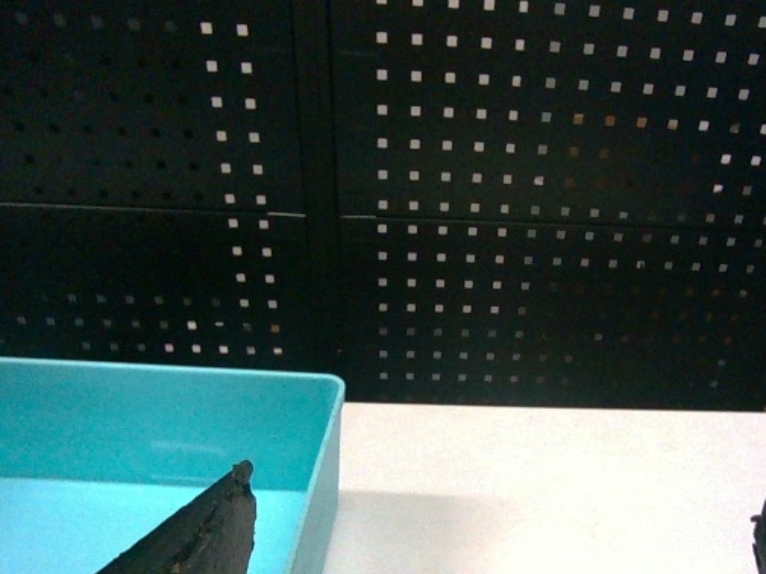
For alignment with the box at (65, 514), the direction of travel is left.
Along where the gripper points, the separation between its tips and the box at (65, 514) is 221 millimetres.
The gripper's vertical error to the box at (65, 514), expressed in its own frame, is 231 millimetres down.
